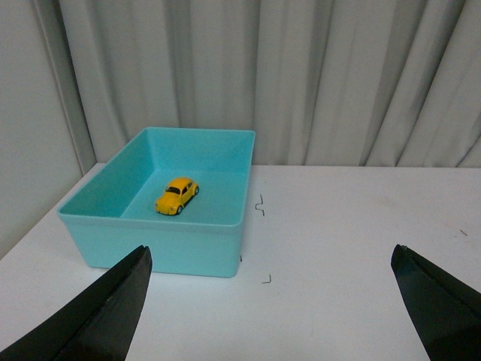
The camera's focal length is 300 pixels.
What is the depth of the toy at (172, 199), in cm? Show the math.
Actual size ≈ 8.1 cm
Opposite edges: (161, 213), (191, 179)
Size in the image = √((191 - 161)² + (213 - 179)²) = 45 px
Depth = focal length × actual size / size in the image = 300 × 8.1 / 45 = 54.0 cm
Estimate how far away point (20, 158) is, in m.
0.488
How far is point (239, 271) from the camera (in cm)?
42.5
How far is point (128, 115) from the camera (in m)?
0.615
